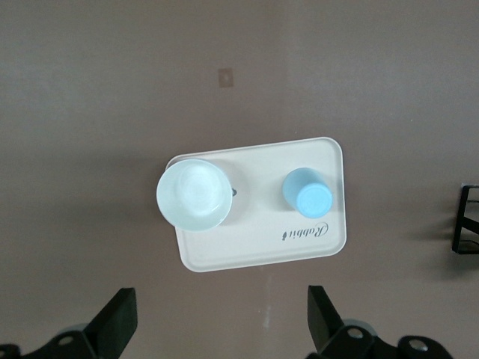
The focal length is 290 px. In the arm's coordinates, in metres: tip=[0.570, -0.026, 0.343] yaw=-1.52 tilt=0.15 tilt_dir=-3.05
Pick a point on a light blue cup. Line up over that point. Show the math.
Light blue cup: at (307, 192)
Where the gripper would land: (234, 171)
Error right in the picture: about 0.108 m
Error up in the picture: about -0.017 m
Picture right, in the arm's axes = (cos(yaw), sin(yaw)) = (cos(-1.52), sin(-1.52)) = (0.051, -0.999)
Picture up, in the arm's axes = (-sin(yaw), cos(yaw)) = (0.999, 0.051)
Move = error right * picture right + error up * picture up = 0.108 * (0.051, -0.999) + (-0.017) * (0.999, 0.051) = (-0.011, -0.109) m
New position = tip + move = (0.570, -0.026) + (-0.011, -0.109) = (0.559, -0.135) m
Length of the move = sqrt((-0.011)^2 + (-0.109)^2) = 0.110 m
Lined up already (within 0.02 m)? 0.110 >= 0.02, so no
